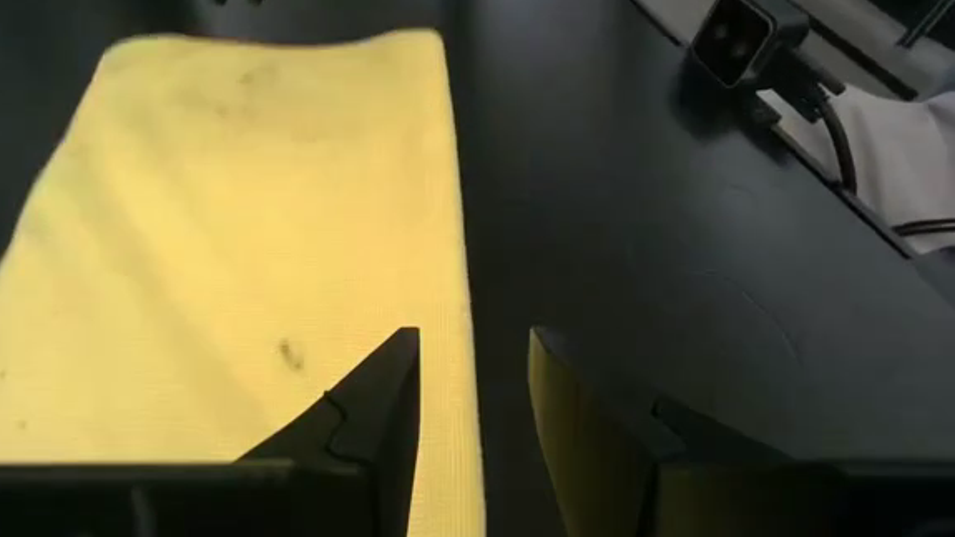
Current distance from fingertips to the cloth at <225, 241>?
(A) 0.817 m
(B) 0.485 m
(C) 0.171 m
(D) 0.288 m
(C) 0.171 m
